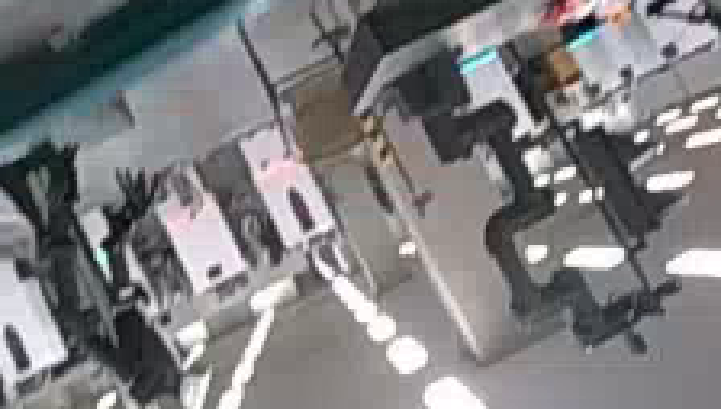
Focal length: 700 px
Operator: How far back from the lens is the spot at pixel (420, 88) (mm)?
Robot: 1677 millimeters.
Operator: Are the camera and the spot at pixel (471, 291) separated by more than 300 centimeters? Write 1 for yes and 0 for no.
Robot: 1
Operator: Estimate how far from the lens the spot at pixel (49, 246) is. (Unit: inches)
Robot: 88.0 inches.
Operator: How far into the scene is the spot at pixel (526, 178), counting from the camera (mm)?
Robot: 1739 millimeters.
